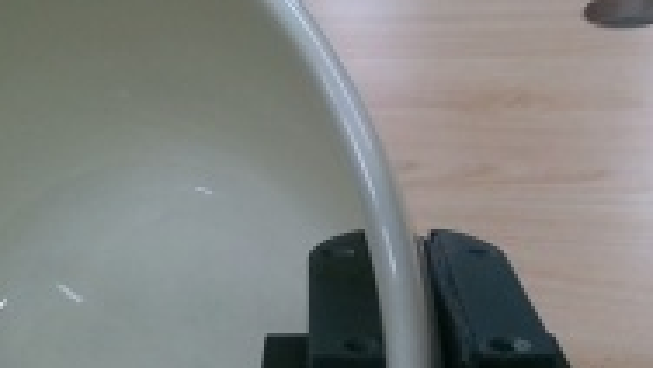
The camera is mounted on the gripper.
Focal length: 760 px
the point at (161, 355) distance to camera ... 16.0 cm
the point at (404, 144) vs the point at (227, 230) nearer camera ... the point at (227, 230)
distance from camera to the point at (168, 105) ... 16.2 cm
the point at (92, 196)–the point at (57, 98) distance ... 2.3 cm
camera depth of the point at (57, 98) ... 17.2 cm
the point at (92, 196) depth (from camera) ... 17.5 cm
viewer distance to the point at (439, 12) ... 49.4 cm
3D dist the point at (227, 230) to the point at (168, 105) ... 2.9 cm
